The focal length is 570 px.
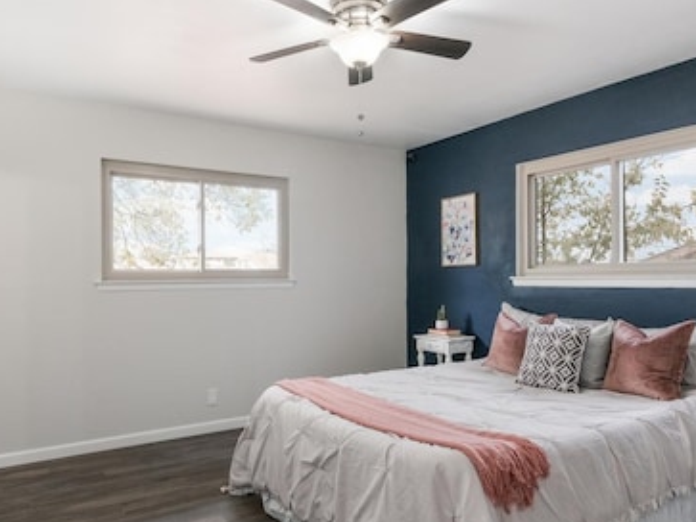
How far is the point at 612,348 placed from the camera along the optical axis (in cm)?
319

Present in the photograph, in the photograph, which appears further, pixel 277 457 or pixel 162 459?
pixel 162 459

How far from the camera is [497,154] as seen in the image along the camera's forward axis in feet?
15.5

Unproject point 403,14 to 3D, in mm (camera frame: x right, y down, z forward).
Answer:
(220, -974, 2295)

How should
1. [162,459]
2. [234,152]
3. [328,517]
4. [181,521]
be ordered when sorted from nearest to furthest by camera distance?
1. [328,517]
2. [181,521]
3. [162,459]
4. [234,152]

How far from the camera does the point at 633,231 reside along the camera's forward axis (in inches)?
151

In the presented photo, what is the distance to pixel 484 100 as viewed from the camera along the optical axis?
4180mm

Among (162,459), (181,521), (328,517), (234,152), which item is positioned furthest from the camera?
(234,152)

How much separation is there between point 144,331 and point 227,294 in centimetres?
70

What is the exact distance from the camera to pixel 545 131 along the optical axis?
4.32 metres

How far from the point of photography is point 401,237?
18.4 ft

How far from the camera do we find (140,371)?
13.7ft

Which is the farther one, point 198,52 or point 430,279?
point 430,279

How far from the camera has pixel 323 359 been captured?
5.06 m

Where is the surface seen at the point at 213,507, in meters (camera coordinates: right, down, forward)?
(-0.73, 1.35, 3.03)

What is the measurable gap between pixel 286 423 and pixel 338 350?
2.32 m

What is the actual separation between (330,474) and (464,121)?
3.24m

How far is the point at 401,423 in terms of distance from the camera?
7.92 ft

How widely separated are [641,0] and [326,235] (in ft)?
9.98

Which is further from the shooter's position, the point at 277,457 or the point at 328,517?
the point at 277,457

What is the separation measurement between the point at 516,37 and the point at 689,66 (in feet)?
3.96

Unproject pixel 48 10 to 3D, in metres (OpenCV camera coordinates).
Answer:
(-1.41, -1.17, 2.71)

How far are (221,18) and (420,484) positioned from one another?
2.31 m
